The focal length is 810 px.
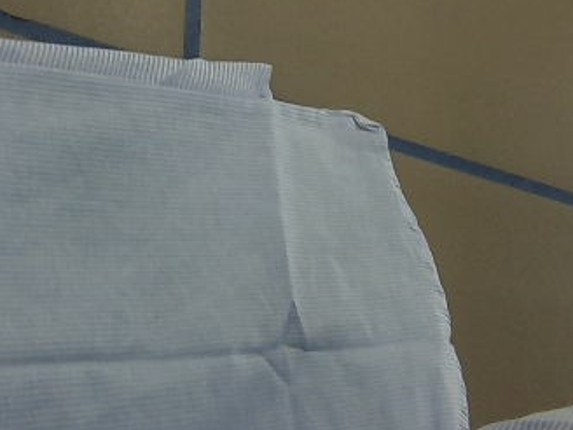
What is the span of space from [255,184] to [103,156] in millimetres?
85

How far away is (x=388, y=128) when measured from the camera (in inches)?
20.00

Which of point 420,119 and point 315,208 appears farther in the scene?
point 420,119

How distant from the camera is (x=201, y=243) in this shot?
1.316 feet

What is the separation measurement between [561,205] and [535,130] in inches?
2.25

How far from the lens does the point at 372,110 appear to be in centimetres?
50.4

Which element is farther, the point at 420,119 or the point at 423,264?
the point at 420,119

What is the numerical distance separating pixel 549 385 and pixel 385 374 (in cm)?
14.4

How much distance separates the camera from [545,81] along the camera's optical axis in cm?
62.3

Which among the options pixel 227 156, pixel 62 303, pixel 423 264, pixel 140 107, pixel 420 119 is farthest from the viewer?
pixel 420 119

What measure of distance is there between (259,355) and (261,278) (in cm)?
3.8

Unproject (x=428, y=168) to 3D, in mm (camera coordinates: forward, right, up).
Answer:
(519, 90, 30)

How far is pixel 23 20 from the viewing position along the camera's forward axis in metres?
0.381

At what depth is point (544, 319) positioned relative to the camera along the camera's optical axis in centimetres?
54.8

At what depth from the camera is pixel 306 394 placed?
415 mm

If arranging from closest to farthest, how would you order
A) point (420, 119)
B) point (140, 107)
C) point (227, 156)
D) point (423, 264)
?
point (140, 107)
point (227, 156)
point (423, 264)
point (420, 119)

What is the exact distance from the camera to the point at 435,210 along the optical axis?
514mm

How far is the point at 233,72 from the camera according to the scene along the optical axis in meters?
0.434

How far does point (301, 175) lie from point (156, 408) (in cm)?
14.9

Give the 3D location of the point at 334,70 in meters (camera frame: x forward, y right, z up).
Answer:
(0.494, 0.029, 0.088)

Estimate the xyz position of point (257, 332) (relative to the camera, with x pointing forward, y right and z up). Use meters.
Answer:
(0.407, -0.014, -0.058)

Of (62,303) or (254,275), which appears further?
(254,275)

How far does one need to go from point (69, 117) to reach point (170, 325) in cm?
10.8
